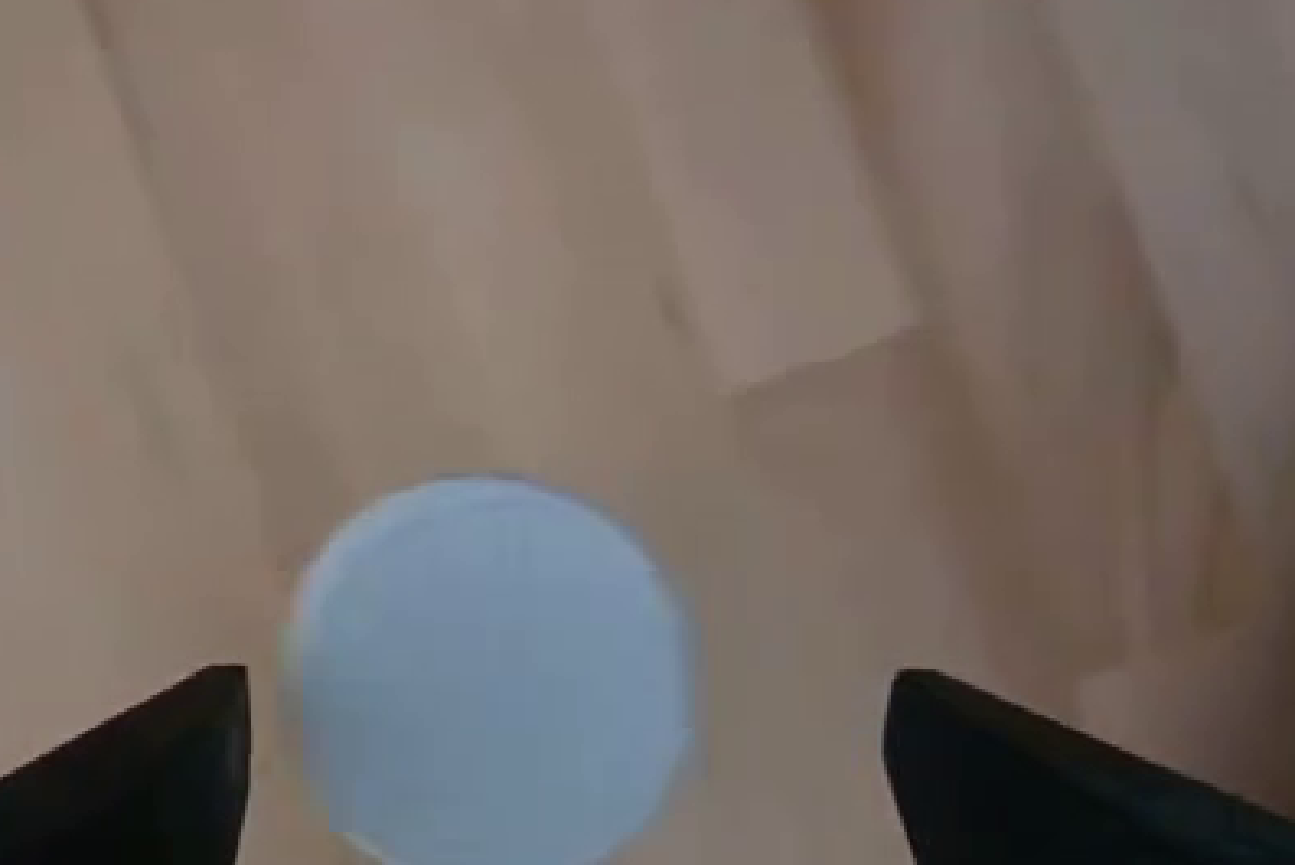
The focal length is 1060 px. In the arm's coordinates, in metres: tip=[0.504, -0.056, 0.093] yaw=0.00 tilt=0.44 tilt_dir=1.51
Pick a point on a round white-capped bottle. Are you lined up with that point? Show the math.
Round white-capped bottle: at (494, 687)
Where the gripper would land: (590, 725)
Gap right in the image ≈ -0.010 m
Gap up in the image ≈ 0.004 m
Image right, in the arm's axes = (cos(yaw), sin(yaw)) = (cos(0.00), sin(0.00)) = (1.000, 0.000)
Image up, in the arm's axes = (-sin(yaw), cos(yaw)) = (0.000, 1.000)
Move = gap right × image right + gap up × image up = -0.010 × (1.000, 0.000) + 0.004 × (0.000, 1.000) = (-0.010, 0.004) m
Goal = tip + move = (0.504, -0.056) + (-0.010, 0.004) = (0.494, -0.052) m
Distance to move = √((-0.010)² + 0.004²) = 0.011 m
Lined up (within 0.02 m)? 0.011 < 0.02, so yes
